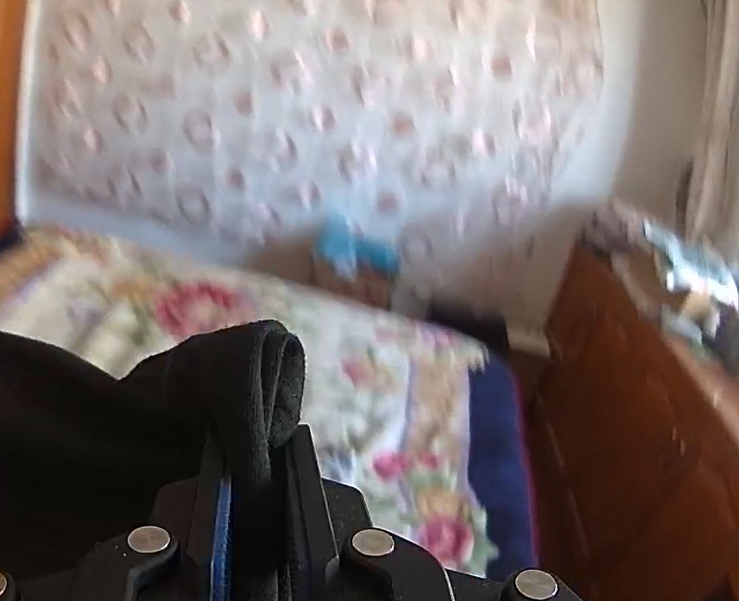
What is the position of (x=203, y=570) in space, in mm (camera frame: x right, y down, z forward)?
(-21, 37, 64)

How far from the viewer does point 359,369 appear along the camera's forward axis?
1249mm

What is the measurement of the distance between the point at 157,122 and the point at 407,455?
166.3 cm

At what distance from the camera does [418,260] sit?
6.995 feet

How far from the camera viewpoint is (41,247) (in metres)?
1.254

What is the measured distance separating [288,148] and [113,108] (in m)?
0.767

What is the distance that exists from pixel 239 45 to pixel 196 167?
52.9 cm

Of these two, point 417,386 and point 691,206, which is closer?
point 417,386

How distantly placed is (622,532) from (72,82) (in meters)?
2.565

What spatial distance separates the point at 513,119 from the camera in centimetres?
189.1

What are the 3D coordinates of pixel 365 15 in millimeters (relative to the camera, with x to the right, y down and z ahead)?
(28, -1045, 1776)

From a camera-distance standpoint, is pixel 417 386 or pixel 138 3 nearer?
pixel 417 386

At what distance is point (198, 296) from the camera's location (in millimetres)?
1326

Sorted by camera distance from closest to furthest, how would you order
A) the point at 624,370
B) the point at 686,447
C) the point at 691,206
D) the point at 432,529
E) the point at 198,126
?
the point at 432,529, the point at 686,447, the point at 624,370, the point at 691,206, the point at 198,126

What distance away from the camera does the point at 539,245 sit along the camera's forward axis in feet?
6.853

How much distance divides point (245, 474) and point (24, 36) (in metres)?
2.490

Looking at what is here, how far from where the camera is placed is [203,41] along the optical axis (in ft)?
5.947

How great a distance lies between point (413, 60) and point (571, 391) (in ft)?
4.376

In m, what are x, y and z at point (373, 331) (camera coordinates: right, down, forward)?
(0.011, 0.082, 1.431)

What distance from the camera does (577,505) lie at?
1.536 meters

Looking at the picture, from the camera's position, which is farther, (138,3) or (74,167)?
(74,167)

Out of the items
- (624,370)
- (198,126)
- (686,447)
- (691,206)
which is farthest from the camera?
(198,126)

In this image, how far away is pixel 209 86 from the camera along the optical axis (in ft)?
6.197
